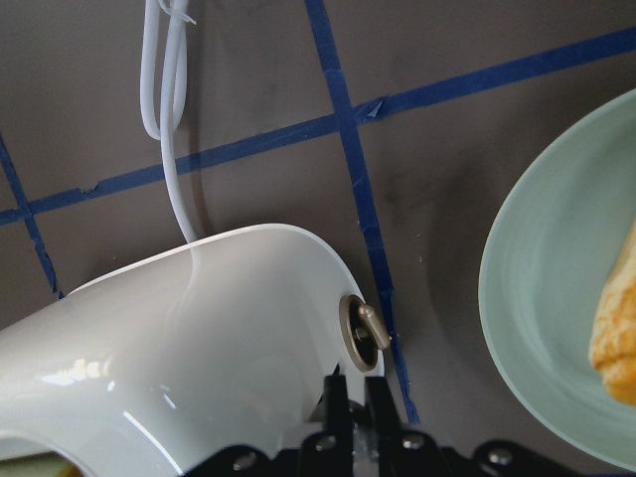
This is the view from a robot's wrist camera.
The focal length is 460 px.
From the wrist camera view, how far is the small tan knob at <360, 333> from the fingertips?
Options: 14.2cm | 4.9cm | 7.0cm | 10.0cm
7.0cm
